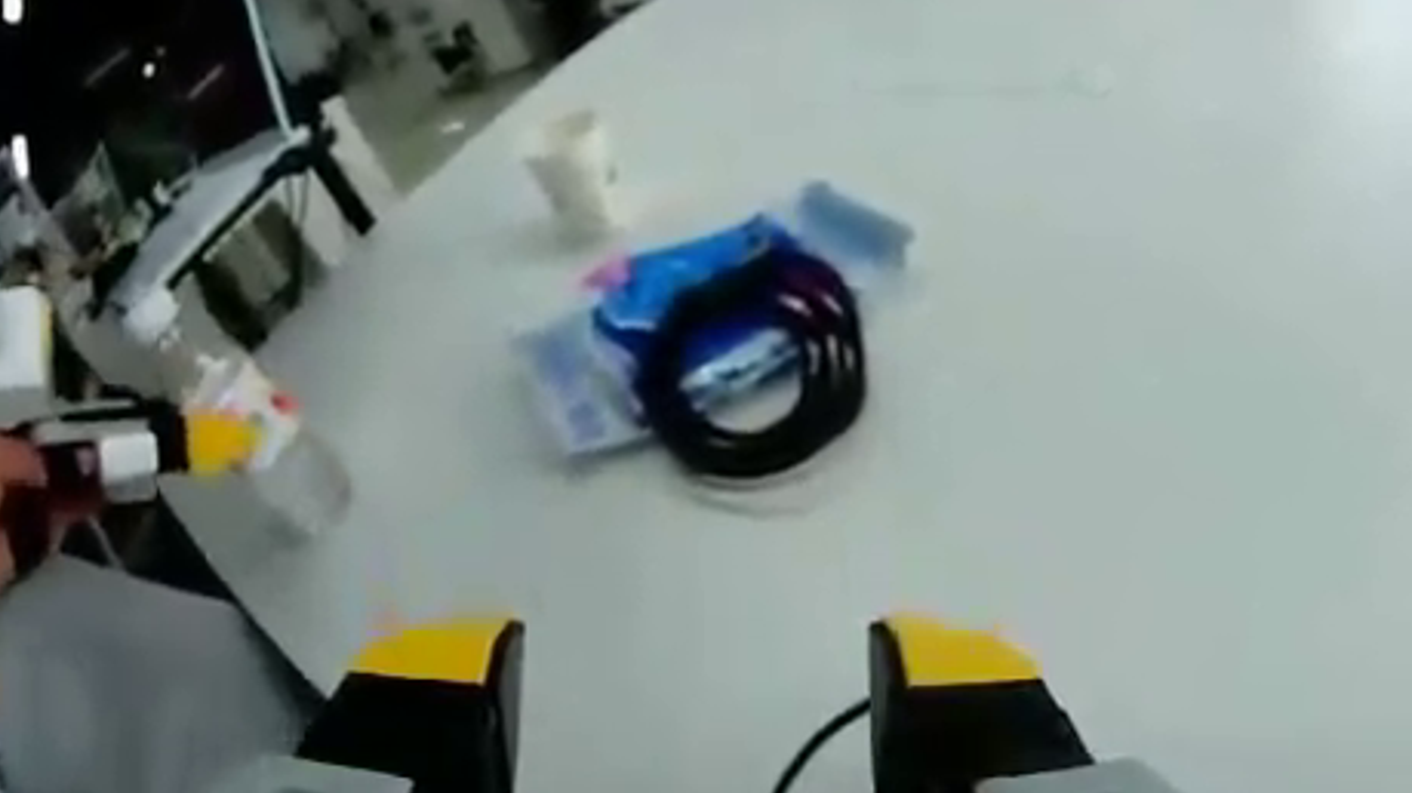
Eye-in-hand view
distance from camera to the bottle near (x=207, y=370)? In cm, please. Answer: 28.5 cm.
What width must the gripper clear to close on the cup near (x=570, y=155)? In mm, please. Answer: 55 mm.
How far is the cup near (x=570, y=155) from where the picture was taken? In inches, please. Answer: 17.0 in.
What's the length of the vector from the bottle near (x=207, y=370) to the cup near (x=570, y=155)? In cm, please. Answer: 27.2 cm.
